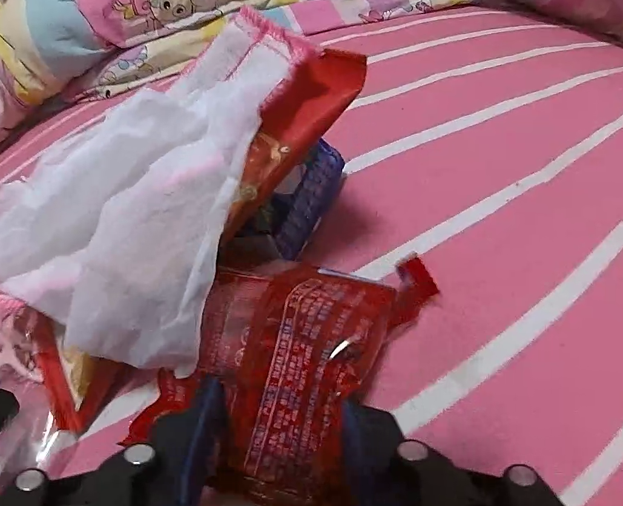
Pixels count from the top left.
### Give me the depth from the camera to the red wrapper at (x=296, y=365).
The depth is 0.109 meters.

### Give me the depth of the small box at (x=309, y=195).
The depth is 0.175 meters.

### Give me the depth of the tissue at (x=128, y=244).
The depth is 0.119 meters.

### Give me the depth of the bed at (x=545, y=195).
The depth is 0.181 meters.

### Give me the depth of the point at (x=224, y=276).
The depth is 0.131 meters.

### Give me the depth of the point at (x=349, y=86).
The depth is 0.129 meters.

